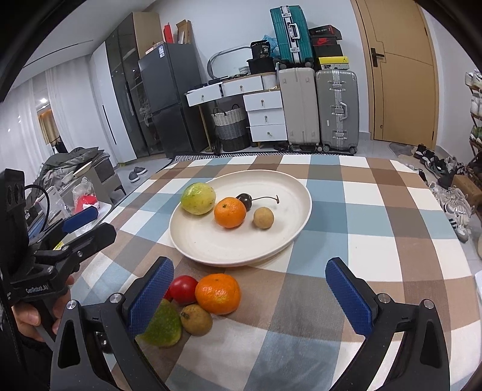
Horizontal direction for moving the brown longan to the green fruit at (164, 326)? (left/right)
left
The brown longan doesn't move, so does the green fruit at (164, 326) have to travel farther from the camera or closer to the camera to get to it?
farther
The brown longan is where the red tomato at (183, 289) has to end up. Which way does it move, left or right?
right
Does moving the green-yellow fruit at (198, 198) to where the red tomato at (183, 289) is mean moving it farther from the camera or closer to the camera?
closer
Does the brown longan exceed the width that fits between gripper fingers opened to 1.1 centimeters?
yes
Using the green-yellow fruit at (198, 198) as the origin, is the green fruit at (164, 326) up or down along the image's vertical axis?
down
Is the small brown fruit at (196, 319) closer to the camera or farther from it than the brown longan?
closer
